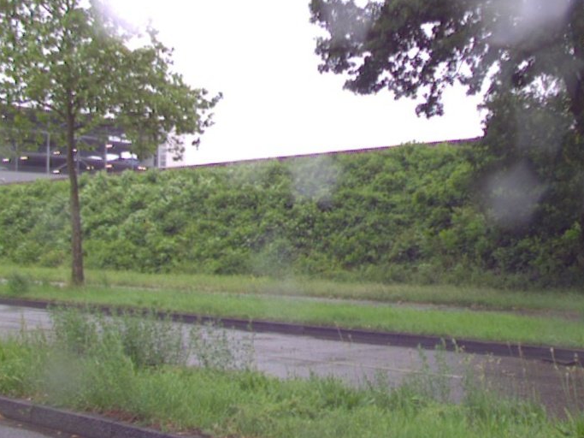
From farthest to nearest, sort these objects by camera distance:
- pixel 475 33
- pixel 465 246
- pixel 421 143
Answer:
pixel 421 143, pixel 465 246, pixel 475 33

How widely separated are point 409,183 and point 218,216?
9676mm

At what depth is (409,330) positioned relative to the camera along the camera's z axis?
14.1 meters

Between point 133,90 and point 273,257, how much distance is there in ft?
44.1

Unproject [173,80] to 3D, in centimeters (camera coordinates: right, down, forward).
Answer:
(-343, -389, 2464)

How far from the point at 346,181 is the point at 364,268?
749 cm

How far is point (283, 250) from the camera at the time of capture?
3431 centimetres

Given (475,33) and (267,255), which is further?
(267,255)

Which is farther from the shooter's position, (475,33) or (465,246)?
(465,246)

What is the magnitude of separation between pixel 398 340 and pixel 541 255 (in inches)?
583

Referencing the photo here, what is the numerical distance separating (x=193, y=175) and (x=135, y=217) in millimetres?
4417

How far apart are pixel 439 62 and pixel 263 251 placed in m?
16.1

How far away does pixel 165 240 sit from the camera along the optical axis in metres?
38.4

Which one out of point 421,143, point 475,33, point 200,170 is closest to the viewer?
point 475,33

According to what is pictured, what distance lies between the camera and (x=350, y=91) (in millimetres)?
24918

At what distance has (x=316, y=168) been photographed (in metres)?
39.3

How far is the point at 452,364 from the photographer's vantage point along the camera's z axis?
1119cm

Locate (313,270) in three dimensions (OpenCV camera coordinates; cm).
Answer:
(79, 187, 3162)

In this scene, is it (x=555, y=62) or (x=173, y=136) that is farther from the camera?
(x=173, y=136)

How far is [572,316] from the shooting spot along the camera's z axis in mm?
18701

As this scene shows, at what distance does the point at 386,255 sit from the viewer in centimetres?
3137

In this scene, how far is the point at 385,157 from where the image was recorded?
1522 inches

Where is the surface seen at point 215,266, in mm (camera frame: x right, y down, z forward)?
(-3085, 1863, 34506)
